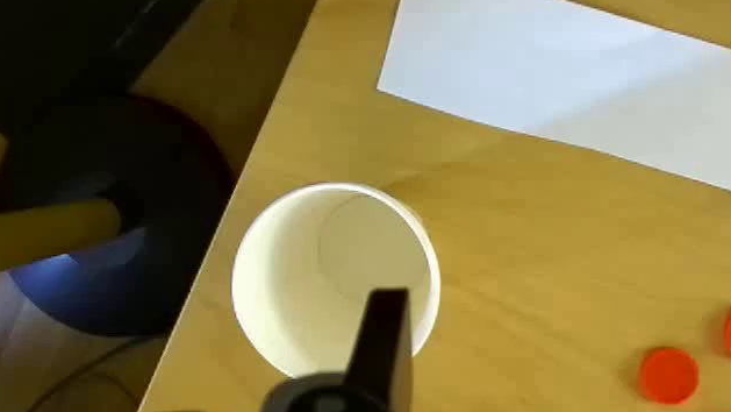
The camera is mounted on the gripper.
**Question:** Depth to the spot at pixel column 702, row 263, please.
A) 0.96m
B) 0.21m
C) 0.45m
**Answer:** C

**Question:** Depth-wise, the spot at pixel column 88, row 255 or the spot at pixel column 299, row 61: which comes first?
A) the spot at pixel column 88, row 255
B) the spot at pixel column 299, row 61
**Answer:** B

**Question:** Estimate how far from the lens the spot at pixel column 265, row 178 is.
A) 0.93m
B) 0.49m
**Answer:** B

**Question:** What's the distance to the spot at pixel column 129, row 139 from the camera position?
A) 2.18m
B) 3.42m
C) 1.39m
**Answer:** C

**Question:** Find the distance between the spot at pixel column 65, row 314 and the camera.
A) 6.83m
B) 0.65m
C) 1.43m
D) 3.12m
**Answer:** C

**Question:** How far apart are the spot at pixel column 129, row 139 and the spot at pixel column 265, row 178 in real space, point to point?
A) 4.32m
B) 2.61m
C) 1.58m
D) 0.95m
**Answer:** D

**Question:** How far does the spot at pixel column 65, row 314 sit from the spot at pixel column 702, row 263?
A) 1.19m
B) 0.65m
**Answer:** A

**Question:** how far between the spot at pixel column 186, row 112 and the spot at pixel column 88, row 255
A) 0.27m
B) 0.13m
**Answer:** A

